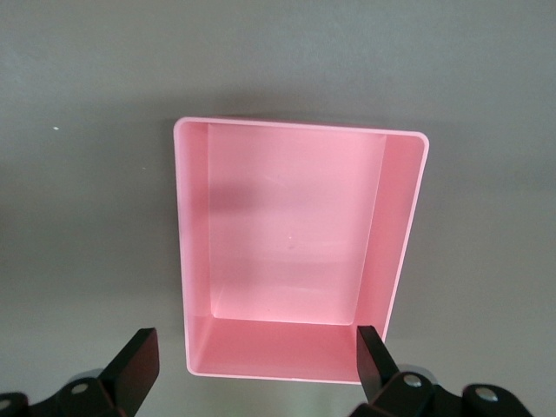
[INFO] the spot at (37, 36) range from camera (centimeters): 37.3
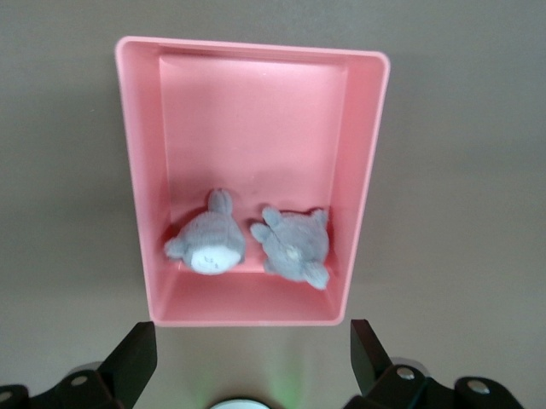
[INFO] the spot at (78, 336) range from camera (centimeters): 53.0
